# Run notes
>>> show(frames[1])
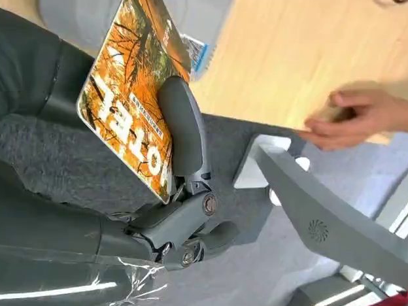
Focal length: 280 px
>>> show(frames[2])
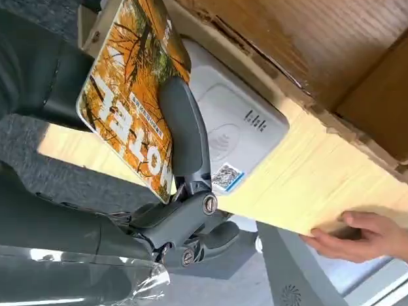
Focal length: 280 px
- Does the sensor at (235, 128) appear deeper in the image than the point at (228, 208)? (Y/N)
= N
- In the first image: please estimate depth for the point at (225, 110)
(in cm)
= 30.0
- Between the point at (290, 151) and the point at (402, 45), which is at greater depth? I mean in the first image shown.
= point at (290, 151)
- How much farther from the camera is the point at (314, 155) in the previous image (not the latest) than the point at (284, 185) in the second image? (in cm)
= 152.6
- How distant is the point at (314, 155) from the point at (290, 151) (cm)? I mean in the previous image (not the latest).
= 26.3
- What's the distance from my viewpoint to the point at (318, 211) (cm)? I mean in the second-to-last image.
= 118.2
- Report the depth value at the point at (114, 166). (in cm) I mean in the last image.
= 23.1
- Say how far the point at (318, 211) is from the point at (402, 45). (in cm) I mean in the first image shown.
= 88.3
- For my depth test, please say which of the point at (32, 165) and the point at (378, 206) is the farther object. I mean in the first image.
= point at (378, 206)
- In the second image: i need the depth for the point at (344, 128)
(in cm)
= 12.7
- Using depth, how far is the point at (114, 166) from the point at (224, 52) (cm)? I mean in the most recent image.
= 12.4
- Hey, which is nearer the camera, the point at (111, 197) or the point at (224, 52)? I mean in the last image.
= point at (224, 52)
